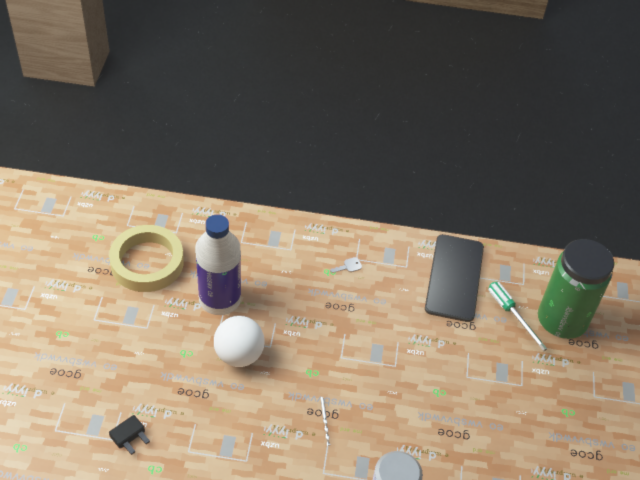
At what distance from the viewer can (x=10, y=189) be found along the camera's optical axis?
1491mm

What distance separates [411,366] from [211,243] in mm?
317

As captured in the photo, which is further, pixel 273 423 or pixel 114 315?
pixel 114 315

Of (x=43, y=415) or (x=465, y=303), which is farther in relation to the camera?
(x=465, y=303)

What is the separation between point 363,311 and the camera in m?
1.39

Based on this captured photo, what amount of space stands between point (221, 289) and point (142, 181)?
116.4 cm

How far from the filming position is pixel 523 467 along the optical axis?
1.25 m

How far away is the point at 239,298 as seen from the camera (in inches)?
53.99

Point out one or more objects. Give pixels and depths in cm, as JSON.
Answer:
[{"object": "phone", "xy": [454, 278], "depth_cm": 142.1}, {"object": "key", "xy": [348, 266], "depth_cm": 143.1}]

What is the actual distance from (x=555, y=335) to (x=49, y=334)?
0.69m

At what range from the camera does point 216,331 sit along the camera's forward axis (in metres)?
1.30

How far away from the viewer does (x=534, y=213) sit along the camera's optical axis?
2432 mm

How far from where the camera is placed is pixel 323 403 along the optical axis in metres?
1.29

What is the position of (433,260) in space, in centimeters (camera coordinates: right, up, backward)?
(16.5, -3.0, -144.1)

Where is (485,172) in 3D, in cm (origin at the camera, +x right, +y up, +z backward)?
(42.0, 17.1, -251.0)

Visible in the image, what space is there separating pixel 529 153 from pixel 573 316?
4.238 feet

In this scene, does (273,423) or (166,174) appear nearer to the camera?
(273,423)

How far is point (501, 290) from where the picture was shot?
55.09 inches
